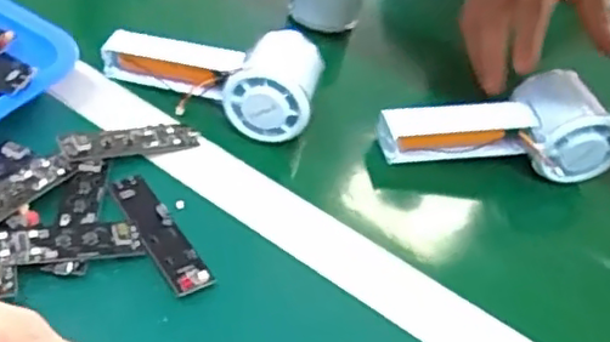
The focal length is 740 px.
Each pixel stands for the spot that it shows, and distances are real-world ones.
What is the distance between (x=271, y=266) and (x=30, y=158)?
159 mm

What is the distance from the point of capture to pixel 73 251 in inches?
15.25

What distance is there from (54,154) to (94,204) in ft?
0.145

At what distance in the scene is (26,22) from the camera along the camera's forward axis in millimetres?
495

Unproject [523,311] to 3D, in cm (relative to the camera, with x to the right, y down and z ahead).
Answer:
(14.3, 9.3, 52.6)

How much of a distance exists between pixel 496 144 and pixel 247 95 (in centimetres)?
17.5

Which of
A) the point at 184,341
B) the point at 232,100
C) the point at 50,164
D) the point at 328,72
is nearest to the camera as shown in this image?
the point at 184,341

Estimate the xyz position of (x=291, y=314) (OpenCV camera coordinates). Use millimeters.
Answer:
(-8, 78, 405)

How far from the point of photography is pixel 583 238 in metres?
0.539

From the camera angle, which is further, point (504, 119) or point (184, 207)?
point (504, 119)

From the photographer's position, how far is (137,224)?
0.416 metres

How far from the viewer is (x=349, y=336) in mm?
407

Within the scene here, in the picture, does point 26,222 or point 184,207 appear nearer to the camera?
point 26,222

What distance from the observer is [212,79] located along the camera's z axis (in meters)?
0.501

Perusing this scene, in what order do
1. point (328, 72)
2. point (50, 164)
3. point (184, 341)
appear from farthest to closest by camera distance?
point (328, 72) → point (50, 164) → point (184, 341)

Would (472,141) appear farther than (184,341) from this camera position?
Yes

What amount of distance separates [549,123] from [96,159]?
0.966 ft

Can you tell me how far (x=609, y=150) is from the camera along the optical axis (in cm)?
52.1

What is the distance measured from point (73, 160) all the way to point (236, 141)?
0.400 ft

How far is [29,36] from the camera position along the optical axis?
19.19 inches

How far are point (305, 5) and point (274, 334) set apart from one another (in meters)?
0.306

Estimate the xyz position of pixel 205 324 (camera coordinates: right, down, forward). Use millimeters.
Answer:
(-53, 81, 389)

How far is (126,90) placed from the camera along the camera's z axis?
512 mm
